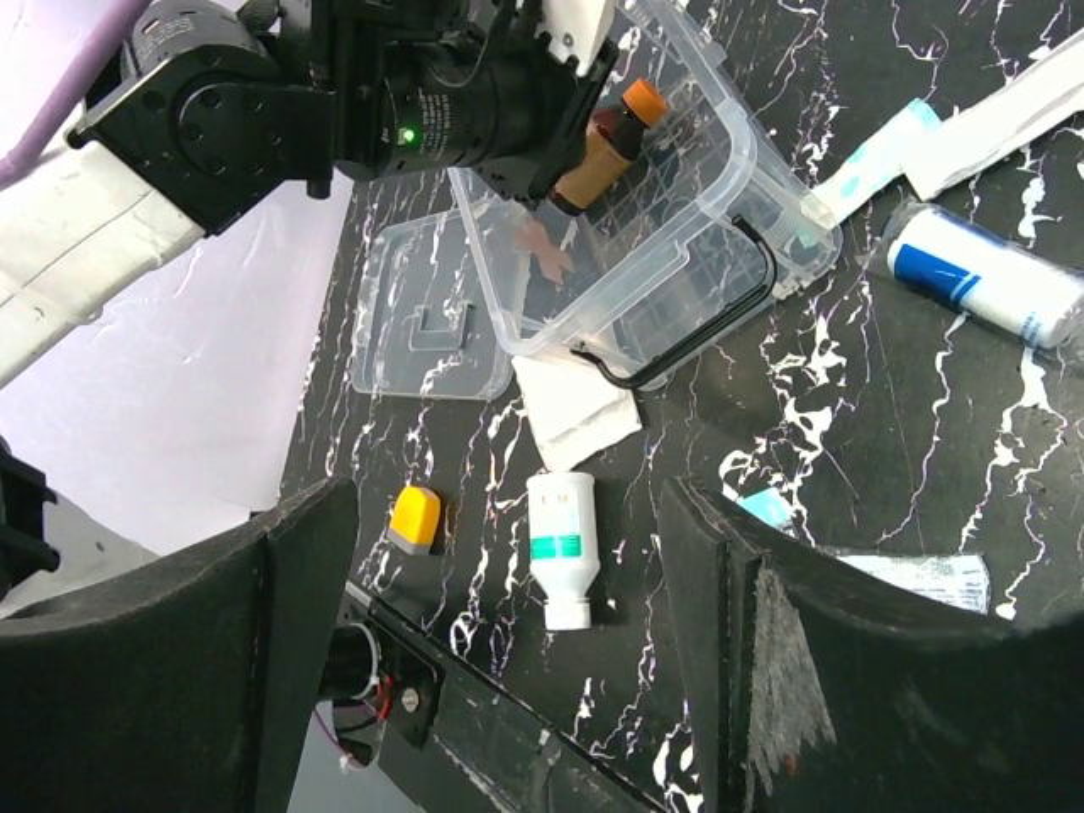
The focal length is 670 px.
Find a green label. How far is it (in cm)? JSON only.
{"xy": [544, 546], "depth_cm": 42.7}
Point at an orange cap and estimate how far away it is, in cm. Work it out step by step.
Location: (641, 97)
Opposite edges: (629, 86), (660, 117)
Size in the image = √((660 − 629)² + (117 − 86)²) = 44 px
Real size ≈ 2.9 cm
Distance = focal length × real size ÷ size in the image = 670 × 2.9 ÷ 44 = 44.2 cm
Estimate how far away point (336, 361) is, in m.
0.747
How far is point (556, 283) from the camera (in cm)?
42.6
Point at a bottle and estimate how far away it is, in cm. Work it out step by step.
Location: (615, 131)
Opposite edges: (567, 214), (647, 84)
Size in the image = √((647 − 567)² + (214 − 84)²) = 153 px
Real size ≈ 10.3 cm
Distance = focal length × real size ÷ size in the image = 670 × 10.3 ÷ 153 = 45.1 cm
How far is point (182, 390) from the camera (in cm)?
73.8
